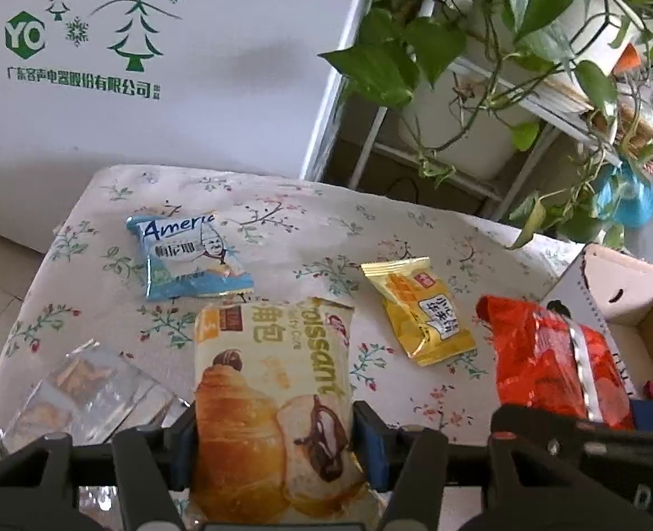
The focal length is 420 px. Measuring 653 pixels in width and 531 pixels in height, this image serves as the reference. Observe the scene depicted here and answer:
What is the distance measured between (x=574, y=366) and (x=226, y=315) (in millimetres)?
146

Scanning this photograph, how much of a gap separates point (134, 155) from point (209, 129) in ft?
0.321

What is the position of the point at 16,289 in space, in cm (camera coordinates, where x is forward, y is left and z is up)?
(51.7, 47.3, -2.5)

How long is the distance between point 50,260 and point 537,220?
426 mm

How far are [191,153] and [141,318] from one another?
21.8 cm

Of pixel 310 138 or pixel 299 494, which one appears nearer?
pixel 299 494

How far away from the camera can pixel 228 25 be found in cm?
30.5

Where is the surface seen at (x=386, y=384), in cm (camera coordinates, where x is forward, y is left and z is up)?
(24.8, -3.8, -7.1)

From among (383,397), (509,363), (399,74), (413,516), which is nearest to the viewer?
(413,516)

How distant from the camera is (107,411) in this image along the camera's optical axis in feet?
0.508

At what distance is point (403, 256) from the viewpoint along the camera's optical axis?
35.3 centimetres

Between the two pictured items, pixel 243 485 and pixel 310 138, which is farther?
pixel 310 138

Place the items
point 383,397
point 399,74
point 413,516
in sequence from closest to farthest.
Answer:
point 413,516 < point 383,397 < point 399,74

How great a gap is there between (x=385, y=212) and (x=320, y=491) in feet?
1.072

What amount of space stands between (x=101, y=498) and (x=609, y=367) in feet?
0.810

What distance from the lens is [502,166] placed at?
0.631 metres

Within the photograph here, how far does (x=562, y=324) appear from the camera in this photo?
0.167 m

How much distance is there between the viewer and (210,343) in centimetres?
13.3

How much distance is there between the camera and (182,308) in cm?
24.6

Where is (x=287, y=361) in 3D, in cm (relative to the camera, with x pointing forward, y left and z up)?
(12.8, 1.2, -3.0)

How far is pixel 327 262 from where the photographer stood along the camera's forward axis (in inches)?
12.51

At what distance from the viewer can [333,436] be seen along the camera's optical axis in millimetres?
113

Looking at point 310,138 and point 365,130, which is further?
point 365,130
